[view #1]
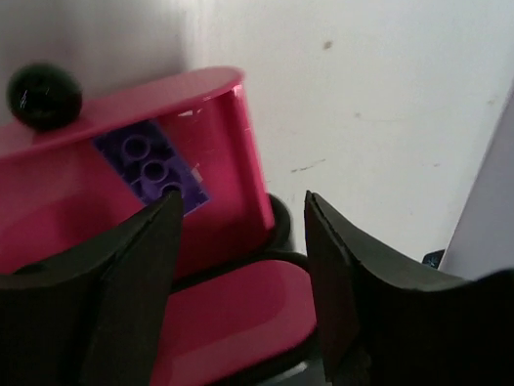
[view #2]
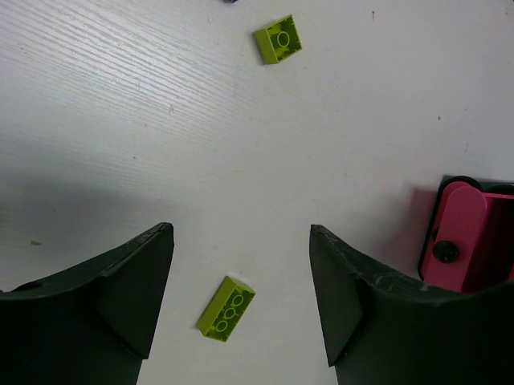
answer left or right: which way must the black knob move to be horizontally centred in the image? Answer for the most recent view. left
